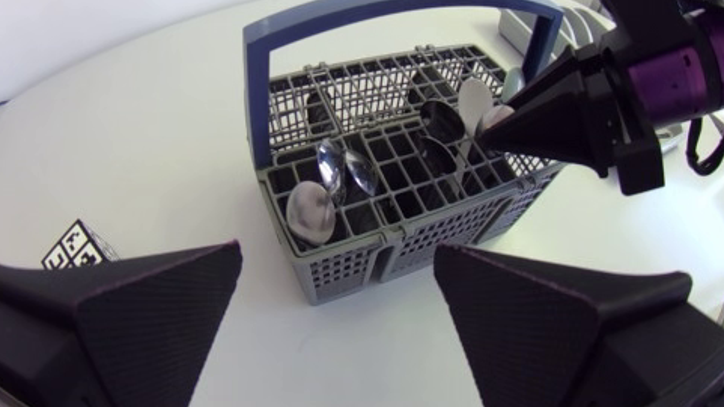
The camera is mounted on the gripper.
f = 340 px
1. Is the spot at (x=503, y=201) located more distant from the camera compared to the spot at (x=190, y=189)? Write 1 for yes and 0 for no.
0
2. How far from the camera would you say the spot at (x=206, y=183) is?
12.8 inches
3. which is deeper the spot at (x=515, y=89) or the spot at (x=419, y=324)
The spot at (x=419, y=324)
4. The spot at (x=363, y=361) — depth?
10.1 inches
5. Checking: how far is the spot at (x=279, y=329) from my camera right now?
10.4 inches
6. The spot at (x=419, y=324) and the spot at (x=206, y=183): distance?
9.7 inches
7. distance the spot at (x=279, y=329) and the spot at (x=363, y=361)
2.9 inches
